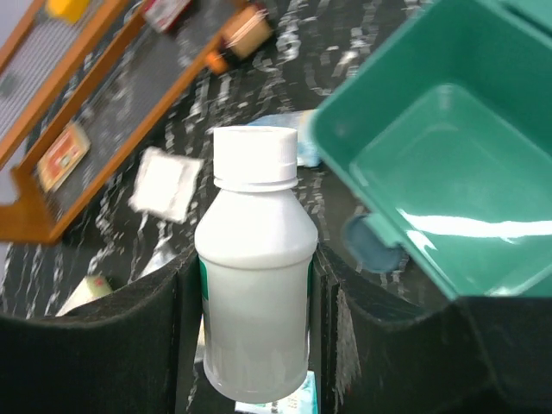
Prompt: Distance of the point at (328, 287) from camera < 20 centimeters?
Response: yep

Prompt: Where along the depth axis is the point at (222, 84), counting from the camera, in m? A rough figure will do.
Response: 0.48 meters

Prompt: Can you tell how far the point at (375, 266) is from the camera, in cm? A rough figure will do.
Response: 35 centimeters

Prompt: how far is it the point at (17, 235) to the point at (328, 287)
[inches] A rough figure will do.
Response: 23 inches

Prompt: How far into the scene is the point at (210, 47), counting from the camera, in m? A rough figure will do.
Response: 0.47 meters

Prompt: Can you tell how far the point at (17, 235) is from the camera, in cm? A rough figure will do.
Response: 51 centimeters

